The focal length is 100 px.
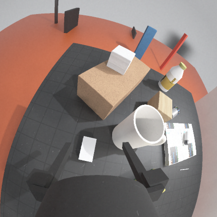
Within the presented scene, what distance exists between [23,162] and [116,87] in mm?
271

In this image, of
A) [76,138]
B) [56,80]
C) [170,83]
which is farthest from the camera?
[170,83]

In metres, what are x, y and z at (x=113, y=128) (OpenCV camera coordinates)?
(0.013, 0.049, 0.255)

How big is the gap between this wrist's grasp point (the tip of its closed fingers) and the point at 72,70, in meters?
0.258

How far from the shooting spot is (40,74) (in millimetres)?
1160

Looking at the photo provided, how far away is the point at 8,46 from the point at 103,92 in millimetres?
2850

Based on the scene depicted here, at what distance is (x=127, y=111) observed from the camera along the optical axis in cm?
28.9

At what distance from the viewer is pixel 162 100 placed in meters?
0.262

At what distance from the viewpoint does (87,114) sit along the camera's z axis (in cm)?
25.1

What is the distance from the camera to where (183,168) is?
0.261 metres

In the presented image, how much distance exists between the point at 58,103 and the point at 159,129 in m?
0.237

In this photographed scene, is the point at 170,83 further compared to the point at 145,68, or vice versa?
the point at 170,83

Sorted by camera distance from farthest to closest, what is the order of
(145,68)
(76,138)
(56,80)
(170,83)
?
(170,83), (145,68), (56,80), (76,138)

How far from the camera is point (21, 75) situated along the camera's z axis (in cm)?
105.6

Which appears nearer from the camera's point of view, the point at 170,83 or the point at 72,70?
the point at 72,70

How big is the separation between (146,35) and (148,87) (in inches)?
65.87

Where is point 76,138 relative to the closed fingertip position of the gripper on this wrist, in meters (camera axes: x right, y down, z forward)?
(-0.054, 0.015, 0.078)

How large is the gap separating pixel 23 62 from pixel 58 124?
5.801 feet

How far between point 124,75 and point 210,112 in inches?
25.87

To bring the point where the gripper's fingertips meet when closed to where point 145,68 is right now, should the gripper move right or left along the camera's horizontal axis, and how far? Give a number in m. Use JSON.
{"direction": "right", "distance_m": 0.134}

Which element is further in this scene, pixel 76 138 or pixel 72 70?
pixel 72 70

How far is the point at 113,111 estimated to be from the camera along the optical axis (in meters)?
0.277

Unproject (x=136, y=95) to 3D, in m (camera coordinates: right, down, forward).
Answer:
(0.092, -0.043, 0.330)

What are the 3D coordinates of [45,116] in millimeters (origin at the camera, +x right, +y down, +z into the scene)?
(-152, 19, 214)

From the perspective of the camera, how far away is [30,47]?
1.352 meters

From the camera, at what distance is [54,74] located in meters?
0.276
